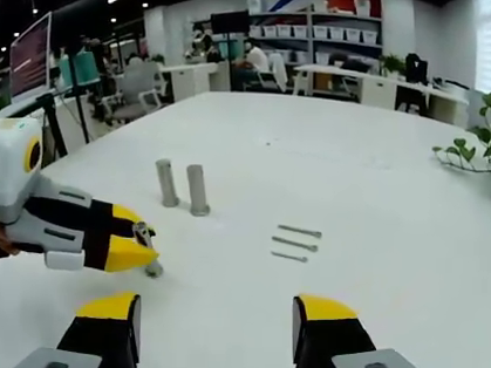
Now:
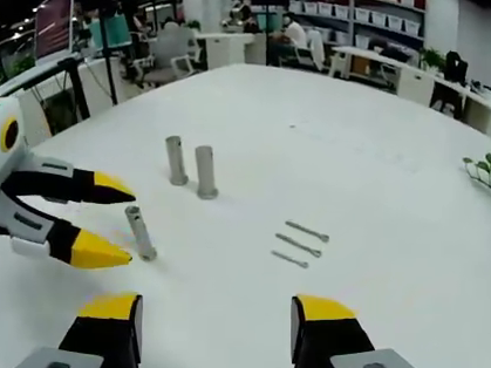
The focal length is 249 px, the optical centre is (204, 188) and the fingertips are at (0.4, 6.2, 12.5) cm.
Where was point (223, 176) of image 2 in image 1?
[212, 194]
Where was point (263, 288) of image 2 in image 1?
[262, 292]
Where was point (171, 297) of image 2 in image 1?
[175, 309]
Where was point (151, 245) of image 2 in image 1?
[157, 262]
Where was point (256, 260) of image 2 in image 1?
[254, 265]
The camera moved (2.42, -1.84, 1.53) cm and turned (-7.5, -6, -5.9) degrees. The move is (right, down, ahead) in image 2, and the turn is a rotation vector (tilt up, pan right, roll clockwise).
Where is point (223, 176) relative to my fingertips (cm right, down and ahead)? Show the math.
In image 1: (212, 194)
Lens distortion: small
With the camera's turn undone = (212, 194) rotated by (7.5, 6, 5.9) degrees = (239, 163)
Shift in x = 239 − 223 = 16 px
Pixels from centre = 239 − 204 = 35 px
Depth = (focal length × move right − pixels from centre × move ahead) / shift = (249 × 2.42 − 35 × 1.53) / 16 = (602.58 − 53.55) / 16 = 549.03 / 16 = 34.3 cm
Right of the camera = (x − centre x) × depth / focal length = (223 − 204) × 34.3 / 249 = 2.6 cm
Down from the camera = (y − centre y) × depth / focal length = (176 − 188) × 34.3 / 249 = -1.7 cm
Offset = (right, down, depth) − fingertips = (2.6, -1.7, 34.3) − (0.4, 6.2, 12.5) = (2.2, -7.9, 21.8) cm
If I closed now, would that point be between the fingertips? no
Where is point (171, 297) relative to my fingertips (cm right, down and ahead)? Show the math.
In image 1: (175, 309)
Lens distortion: large, but it mostly cancels out here
With the camera's turn undone = (175, 309) rotated by (7.5, 6, 5.9) degrees = (192, 268)
Shift in y = 268 − 297 = -29 px
Pixels from centre = 268 − 188 = 80 px
Depth = (focal length × move down − pixels from centre × move ahead) / shift = (249 × (-1.84) − 80 × 1.53) / (-29) = (-458.16 − 122.4) / (-29) = -580.56 / (-29) = 20.0 cm
Right of the camera ≈ -2.8 cm
Down from the camera ≈ 9.5 cm
Offset = (right, down, depth) − fingertips = (-2.8, 9.5, 20.0) − (0.4, 6.2, 12.5) = (-3.2, 3.3, 7.5) cm
If I closed now, would that point be between the fingertips? no
